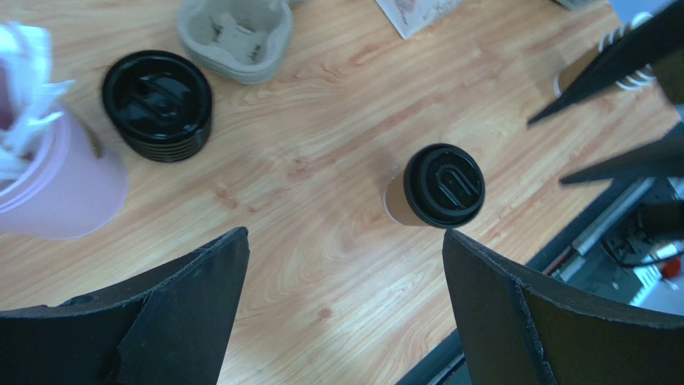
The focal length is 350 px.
**Question:** Between pixel column 14, row 169 and the coffee at column 443, row 184, what's the distance? Roughly is fine.
**Answer:** ~35 centimeters

**Question:** Tell me the distance between pixel column 437, row 152 and pixel column 540, row 107. Roughly is fine.
**Answer:** ~31 centimeters

**Question:** Estimate how far from the lens pixel column 68, row 218 is. Roughly is fine.
**Answer:** ~28 centimeters

**Question:** Figure out whether the coffee at column 443, row 184 or pixel column 540, row 107 is nearer the camera.
**Answer:** The coffee at column 443, row 184

**Question:** How far away from the viewer does pixel column 301, row 75 sit? Roughly is fine.
**Answer:** ~44 centimeters

**Question:** Let me know how far beyond pixel column 14, row 169 pixel column 557, row 248 sits along the viewing direction. Roughly is fine.
**Answer:** ~27 centimeters

**Question:** Distance of pixel column 362, row 270 from the lens? Roughly is fine.
**Answer:** ~41 centimeters

